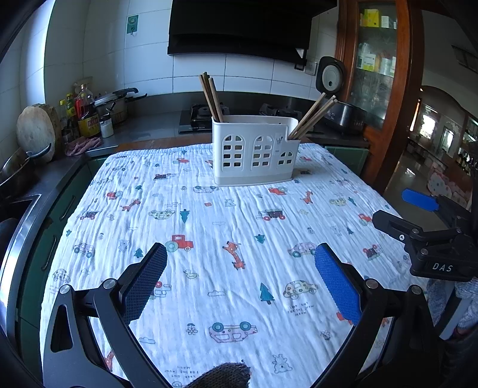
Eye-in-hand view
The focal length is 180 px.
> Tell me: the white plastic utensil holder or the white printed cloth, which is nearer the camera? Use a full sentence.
In the depth comparison of the white plastic utensil holder and the white printed cloth, the closer one is the white printed cloth.
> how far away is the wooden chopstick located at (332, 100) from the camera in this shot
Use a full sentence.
The wooden chopstick located at (332, 100) sits 28.6 cm from the camera.
